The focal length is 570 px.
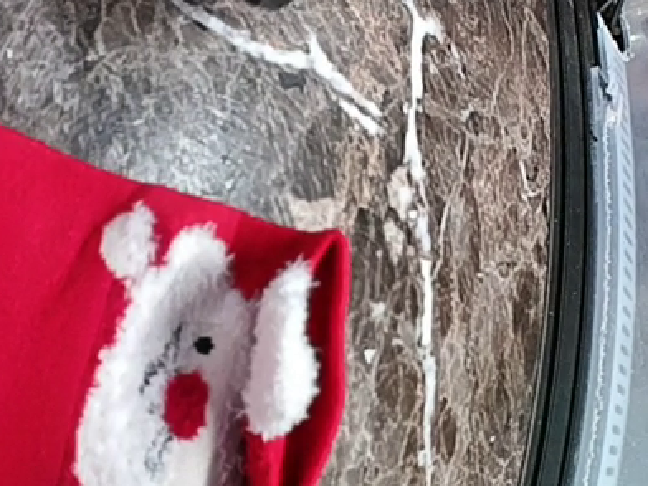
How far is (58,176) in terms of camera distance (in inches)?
3.30

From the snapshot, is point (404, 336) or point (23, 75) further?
point (404, 336)

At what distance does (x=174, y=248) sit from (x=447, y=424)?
0.104m

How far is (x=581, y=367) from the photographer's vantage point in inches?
9.43

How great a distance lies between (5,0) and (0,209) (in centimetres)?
4.0

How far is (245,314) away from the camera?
0.329 feet

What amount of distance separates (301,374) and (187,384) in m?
0.021

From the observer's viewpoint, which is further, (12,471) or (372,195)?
(372,195)

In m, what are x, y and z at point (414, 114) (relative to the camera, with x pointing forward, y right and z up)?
(0.163, 0.027, 0.038)

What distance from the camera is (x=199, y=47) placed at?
0.112 m

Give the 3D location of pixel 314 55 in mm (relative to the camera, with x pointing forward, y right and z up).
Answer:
(137, -2, 47)

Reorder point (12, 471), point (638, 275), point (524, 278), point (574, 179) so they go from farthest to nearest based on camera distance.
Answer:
point (638, 275) > point (574, 179) > point (524, 278) > point (12, 471)

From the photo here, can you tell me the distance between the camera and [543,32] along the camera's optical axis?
0.257 metres

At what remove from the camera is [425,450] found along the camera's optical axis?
15.1 centimetres

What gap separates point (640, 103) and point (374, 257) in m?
0.352

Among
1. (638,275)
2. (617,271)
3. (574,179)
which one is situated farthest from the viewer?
(638,275)

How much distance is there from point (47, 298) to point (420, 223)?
10.6cm

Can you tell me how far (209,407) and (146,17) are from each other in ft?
0.250

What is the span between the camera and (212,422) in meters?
0.093

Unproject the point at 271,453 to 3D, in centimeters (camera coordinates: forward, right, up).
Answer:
(8.9, -0.8, -3.5)

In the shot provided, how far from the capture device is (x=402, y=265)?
0.496ft

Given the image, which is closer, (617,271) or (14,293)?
(14,293)

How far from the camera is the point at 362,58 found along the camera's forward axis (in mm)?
150
